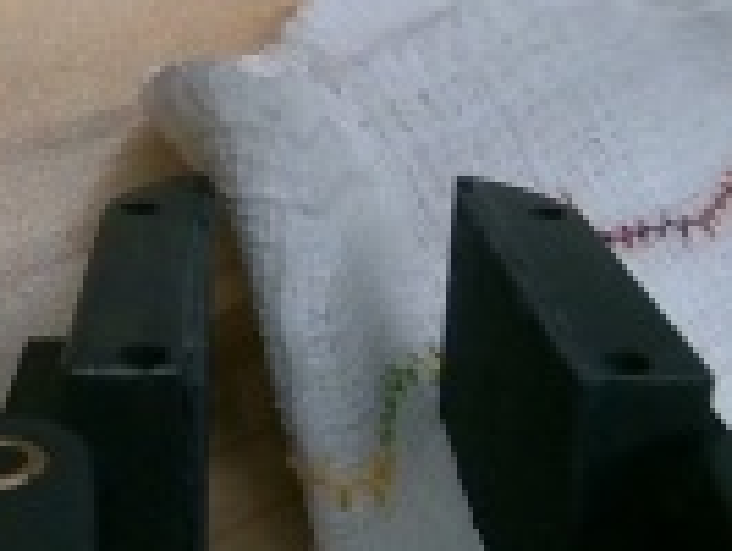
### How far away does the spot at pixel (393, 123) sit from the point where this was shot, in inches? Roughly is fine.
5

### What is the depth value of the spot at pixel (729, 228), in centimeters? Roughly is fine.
13

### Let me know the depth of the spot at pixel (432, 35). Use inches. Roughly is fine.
5

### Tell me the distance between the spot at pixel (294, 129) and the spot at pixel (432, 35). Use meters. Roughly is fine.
0.03

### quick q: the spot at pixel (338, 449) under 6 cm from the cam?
Nope.

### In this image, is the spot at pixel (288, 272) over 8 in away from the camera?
Nope.

